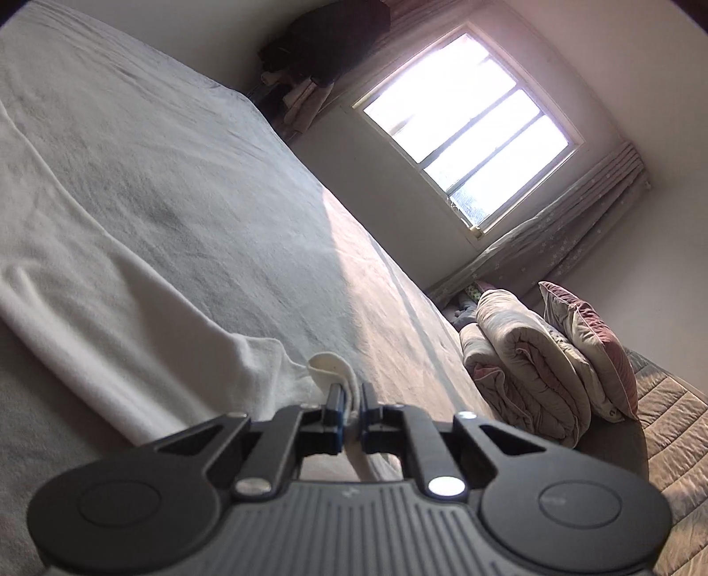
1. Is the bed at (199, 155) at a shallower depth than the pillow at (588, 346)?
yes
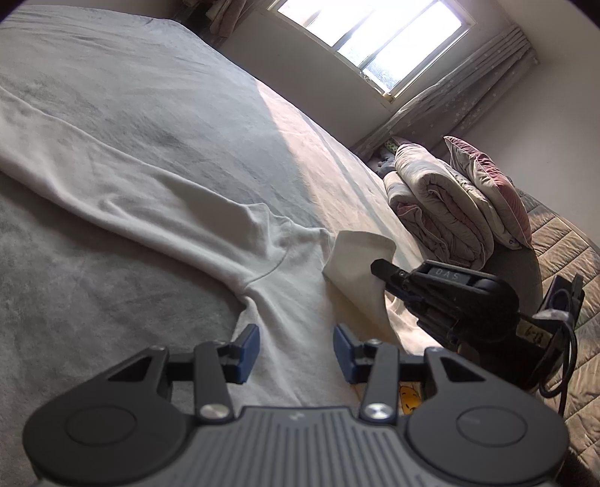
2. Is the sleeve at (360, 262) at a shallower depth than the grey bedsheet at (94, 300)?
no
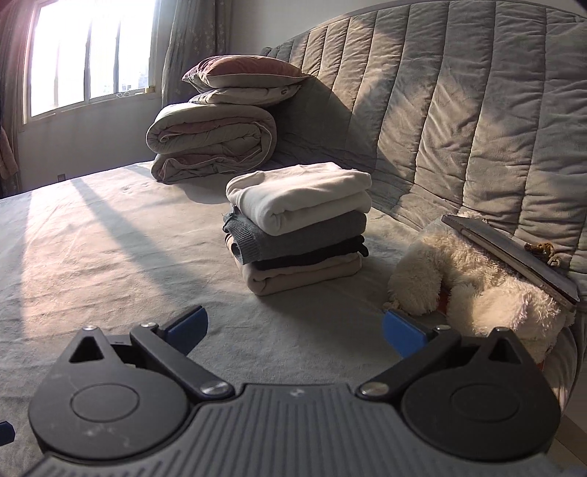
3. Is the soft padded headboard at (458, 109) at a shallower depth than pixel (413, 258)?
no
